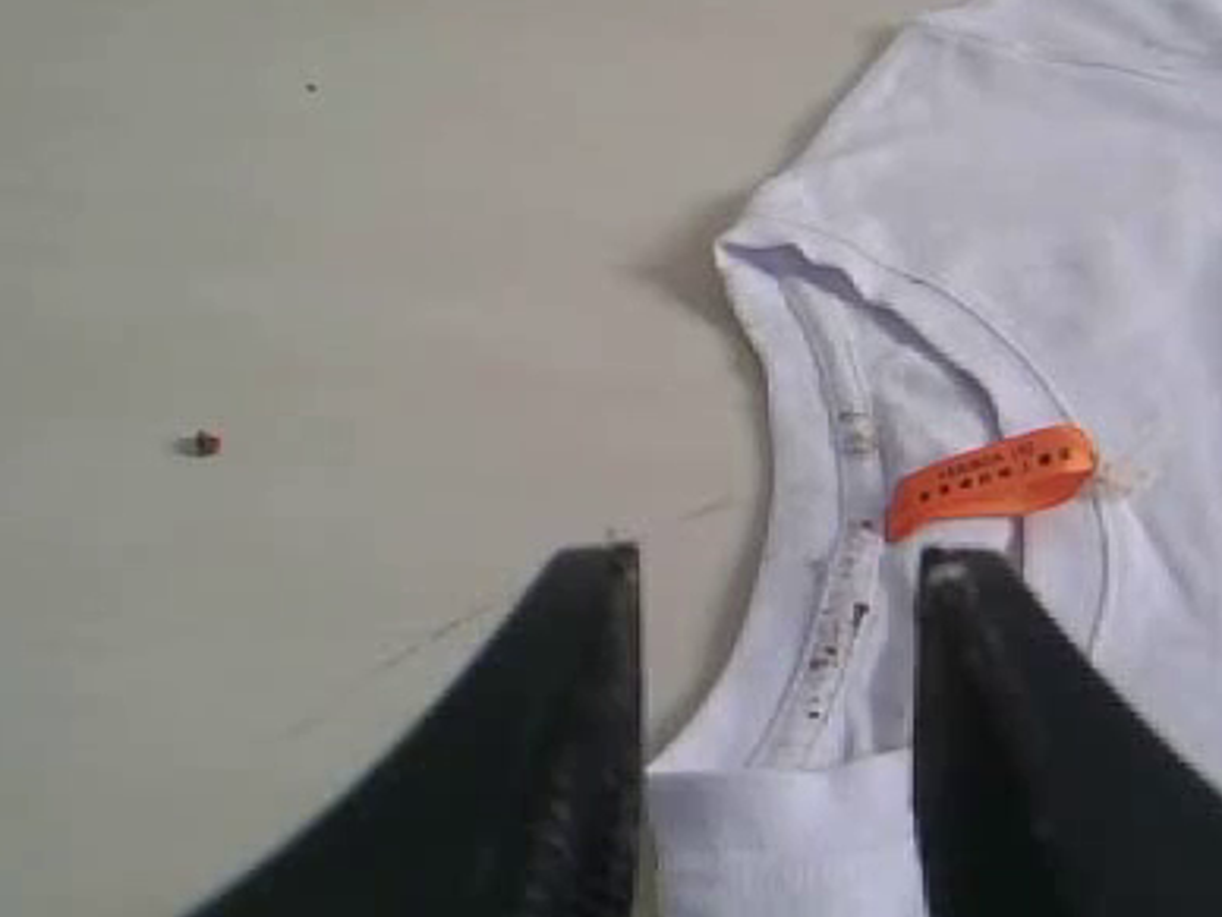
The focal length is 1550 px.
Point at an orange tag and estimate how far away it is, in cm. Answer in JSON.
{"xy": [1034, 471], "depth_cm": 35.3}
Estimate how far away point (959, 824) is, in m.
0.099
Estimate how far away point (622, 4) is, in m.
0.574
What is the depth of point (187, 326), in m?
0.417
